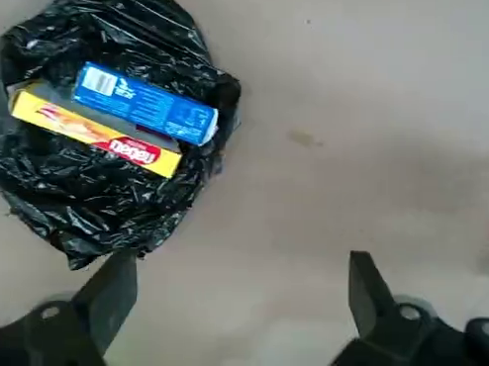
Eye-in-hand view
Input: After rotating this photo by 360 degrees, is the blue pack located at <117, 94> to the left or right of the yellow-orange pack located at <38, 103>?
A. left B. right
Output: B
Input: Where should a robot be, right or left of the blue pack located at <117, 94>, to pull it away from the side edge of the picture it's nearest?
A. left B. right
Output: B
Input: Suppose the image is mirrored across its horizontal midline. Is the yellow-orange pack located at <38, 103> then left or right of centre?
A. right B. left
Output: B
